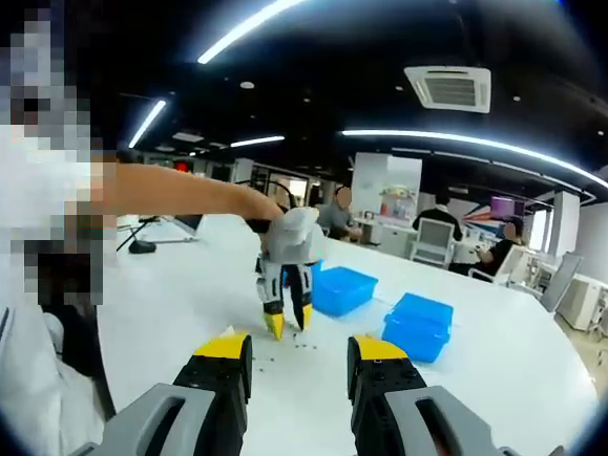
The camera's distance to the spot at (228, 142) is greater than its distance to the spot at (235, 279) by 422.4 centimeters.
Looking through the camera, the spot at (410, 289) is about 62.9 centimeters away.
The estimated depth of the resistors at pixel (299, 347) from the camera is 31.5 centimeters.
